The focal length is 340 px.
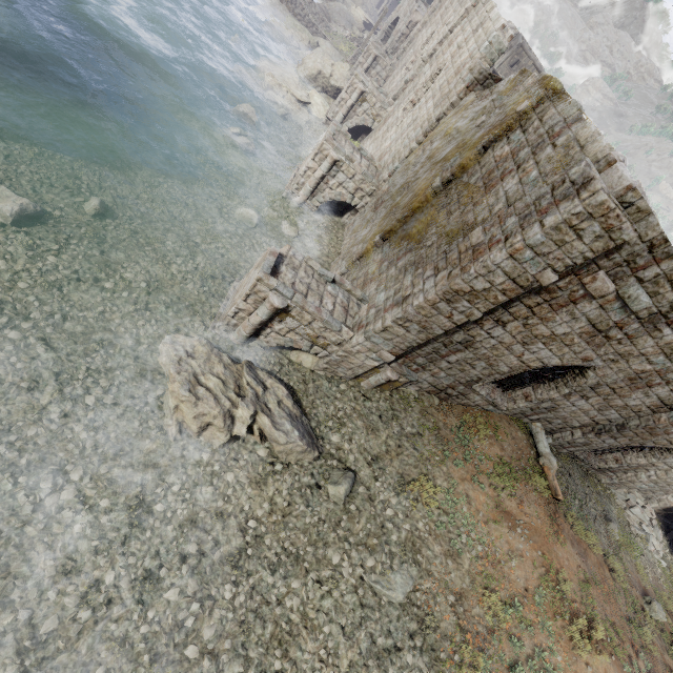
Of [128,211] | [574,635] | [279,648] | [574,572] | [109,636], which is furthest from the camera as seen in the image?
[128,211]

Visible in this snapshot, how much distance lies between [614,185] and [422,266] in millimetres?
4602

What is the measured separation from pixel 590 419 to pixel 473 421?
13.9 feet

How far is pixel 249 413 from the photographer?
8.68 metres

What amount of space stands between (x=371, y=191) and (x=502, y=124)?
7.38 metres

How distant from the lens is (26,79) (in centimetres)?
1243

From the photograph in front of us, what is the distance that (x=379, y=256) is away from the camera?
41.5 ft

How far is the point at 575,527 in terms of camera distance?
1093 centimetres

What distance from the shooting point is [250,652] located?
6980mm

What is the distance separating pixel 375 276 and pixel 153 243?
7.85 m

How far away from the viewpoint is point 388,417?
11.5 meters

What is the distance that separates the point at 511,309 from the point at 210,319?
29.4ft

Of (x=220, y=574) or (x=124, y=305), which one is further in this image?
(x=124, y=305)

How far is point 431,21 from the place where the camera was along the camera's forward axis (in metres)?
24.7

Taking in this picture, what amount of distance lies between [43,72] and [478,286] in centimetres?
1803

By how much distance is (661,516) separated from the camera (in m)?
18.4

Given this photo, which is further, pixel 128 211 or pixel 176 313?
pixel 128 211

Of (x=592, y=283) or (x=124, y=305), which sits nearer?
(x=592, y=283)

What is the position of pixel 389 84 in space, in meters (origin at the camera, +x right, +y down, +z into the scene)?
(4.14, -19.65, 26.25)

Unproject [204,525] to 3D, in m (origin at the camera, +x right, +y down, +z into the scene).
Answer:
(-3.06, 4.38, 7.80)

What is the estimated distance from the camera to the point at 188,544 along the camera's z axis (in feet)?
24.6

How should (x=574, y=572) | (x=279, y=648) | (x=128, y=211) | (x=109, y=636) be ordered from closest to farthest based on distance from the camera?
(x=109, y=636) → (x=279, y=648) → (x=574, y=572) → (x=128, y=211)

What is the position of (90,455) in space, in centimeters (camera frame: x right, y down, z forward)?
(-549, 267, 752)
